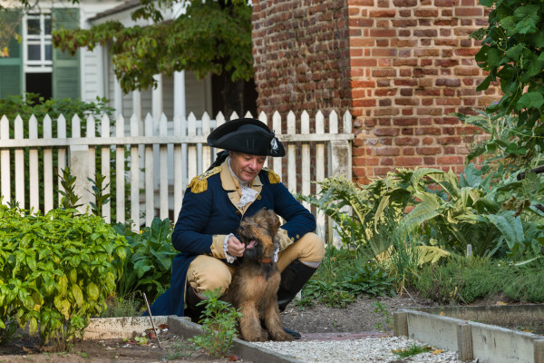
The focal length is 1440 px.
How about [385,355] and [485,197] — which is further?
[485,197]

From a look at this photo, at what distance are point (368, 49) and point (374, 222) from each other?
3548 millimetres

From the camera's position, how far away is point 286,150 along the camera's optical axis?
1543 cm

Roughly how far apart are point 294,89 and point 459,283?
703 cm

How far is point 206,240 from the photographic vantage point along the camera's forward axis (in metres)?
8.41

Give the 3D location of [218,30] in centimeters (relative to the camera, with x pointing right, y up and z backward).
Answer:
(-89, 249, -2387)

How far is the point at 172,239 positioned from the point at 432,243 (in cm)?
354

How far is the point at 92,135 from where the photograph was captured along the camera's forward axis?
14.7 meters

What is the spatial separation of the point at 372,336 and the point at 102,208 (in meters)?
6.43

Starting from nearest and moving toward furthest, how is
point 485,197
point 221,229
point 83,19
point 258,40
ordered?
point 221,229, point 485,197, point 258,40, point 83,19

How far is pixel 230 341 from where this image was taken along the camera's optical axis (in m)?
7.12

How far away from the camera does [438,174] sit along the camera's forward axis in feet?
39.2

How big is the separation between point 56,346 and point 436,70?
880 centimetres

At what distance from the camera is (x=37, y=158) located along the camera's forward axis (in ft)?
48.4

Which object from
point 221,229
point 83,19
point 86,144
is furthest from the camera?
point 83,19

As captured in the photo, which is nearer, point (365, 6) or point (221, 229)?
point (221, 229)

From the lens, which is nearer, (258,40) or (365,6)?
(365,6)

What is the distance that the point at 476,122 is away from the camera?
13.9m

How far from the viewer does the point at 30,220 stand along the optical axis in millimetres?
7685

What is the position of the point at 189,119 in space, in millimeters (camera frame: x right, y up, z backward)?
(-867, 649, -15090)

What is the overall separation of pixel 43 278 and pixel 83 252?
0.95ft

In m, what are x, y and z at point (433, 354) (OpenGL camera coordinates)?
(0.83, -0.88, -7.37)

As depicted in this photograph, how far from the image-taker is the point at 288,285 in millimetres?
8977
